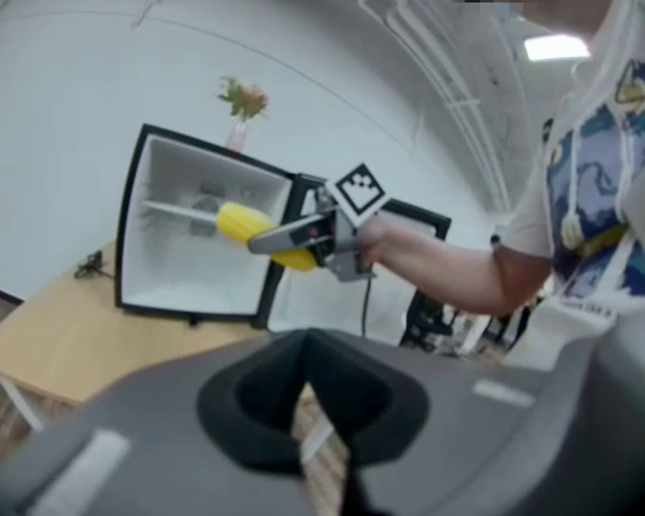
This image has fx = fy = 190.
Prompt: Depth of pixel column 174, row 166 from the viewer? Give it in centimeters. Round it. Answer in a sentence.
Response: The z-distance from the camera to pixel column 174, row 166 is 45 centimeters.

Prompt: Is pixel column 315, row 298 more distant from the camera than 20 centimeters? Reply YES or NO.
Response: YES

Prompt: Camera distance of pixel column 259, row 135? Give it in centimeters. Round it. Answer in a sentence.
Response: Pixel column 259, row 135 appears at a camera distance of 99 centimeters.

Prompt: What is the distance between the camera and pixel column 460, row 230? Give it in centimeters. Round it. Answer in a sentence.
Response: Along the camera's viewing axis, pixel column 460, row 230 is 303 centimeters out.

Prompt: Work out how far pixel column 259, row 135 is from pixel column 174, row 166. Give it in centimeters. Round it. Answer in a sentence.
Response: Pixel column 259, row 135 and pixel column 174, row 166 are 73 centimeters apart.

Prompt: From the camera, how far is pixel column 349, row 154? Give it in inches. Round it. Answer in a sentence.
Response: In this image, the depth of pixel column 349, row 154 is roughly 55 inches.

